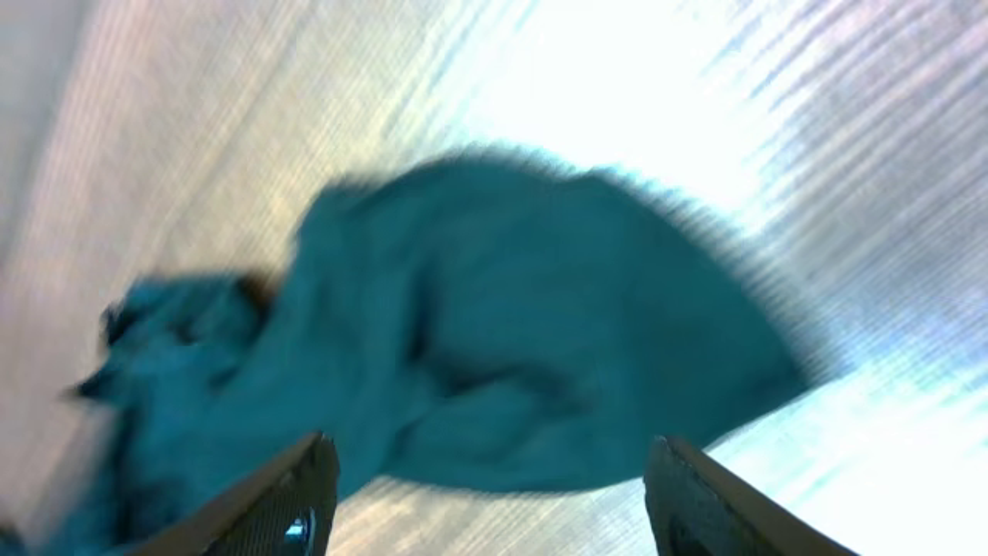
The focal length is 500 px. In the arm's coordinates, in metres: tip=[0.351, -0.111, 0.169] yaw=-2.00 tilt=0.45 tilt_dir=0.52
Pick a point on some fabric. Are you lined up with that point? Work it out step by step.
Fabric: at (502, 331)
Where the gripper would land: (616, 289)
Gap right in the image ≈ -0.061 m
Gap up in the image ≈ -0.029 m
Image right, in the arm's axes = (cos(yaw), sin(yaw)) = (cos(-2.00), sin(-2.00)) = (-0.416, -0.909)
Image up, in the arm's axes = (-sin(yaw), cos(yaw)) = (0.909, -0.416)
Move = gap right · image right + gap up · image up = -0.061 · (-0.416, -0.909) + (-0.029) · (0.909, -0.416) = (-0.001, 0.068) m
Goal = tip + move = (0.351, -0.111) + (-0.001, 0.068) = (0.350, -0.043) m
Length of the move = √((-0.001)² + 0.068²) = 0.068 m
Lined up (within 0.02 m)? 0.068 ≥ 0.02, so no
